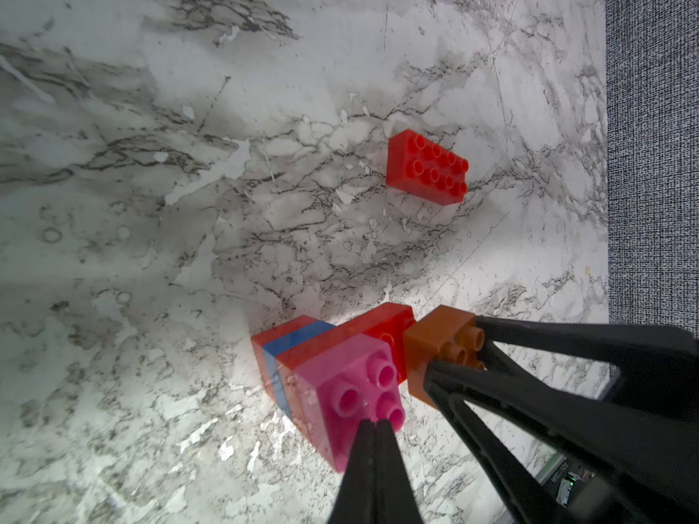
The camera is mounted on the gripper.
**Looking at this photo, is the surface at (131,321) or the surface at (627,245) farther from where the picture was taken?**
The surface at (627,245)

**Looking at this photo, is the surface at (65,130) or the surface at (643,234) farther from where the picture was taken?**
The surface at (643,234)

**Looking at this photo, is the surface at (64,332) or the surface at (192,401) farther from where the picture was taken?**
The surface at (192,401)

**Camera distance of the surface at (195,226)?**
Approx. 0.136 metres

**How far is the surface at (192,401) located from the surface at (195,226)?**
Approx. 0.074 metres

